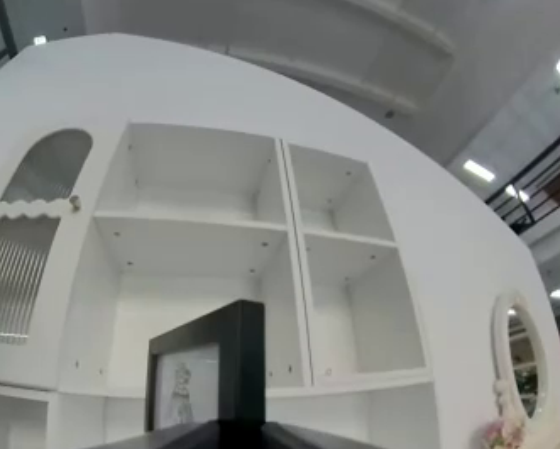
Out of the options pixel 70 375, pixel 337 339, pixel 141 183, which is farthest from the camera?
pixel 141 183

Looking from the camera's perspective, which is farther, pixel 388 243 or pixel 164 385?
pixel 388 243

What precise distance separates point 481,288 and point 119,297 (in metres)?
1.473

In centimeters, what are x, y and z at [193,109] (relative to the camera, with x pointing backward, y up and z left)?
(-111.6, 53.1, 36.9)

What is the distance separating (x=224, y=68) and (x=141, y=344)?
159.6cm

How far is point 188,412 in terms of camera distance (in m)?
0.106

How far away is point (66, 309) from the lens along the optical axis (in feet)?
0.959

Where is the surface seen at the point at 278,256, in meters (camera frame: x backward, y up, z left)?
(-0.567, -0.070, 0.003)

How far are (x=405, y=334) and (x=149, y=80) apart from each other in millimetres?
1530

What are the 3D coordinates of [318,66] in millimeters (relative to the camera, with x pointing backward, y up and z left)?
(-3957, 2488, -639)

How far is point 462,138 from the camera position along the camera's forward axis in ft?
13.705

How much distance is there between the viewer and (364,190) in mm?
779

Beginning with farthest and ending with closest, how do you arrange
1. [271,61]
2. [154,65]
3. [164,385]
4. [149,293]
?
[271,61] > [154,65] > [149,293] > [164,385]

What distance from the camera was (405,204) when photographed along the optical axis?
118.8cm

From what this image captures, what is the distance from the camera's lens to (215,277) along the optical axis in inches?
25.93

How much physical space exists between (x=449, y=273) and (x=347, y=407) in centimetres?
77.7

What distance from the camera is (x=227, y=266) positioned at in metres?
0.620

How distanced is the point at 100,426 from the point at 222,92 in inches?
57.01

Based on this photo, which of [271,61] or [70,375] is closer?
[70,375]

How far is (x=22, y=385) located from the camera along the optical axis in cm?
20.1

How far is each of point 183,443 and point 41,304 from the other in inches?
15.54

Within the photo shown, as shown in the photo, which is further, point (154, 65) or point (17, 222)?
point (154, 65)

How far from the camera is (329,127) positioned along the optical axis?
1.381m
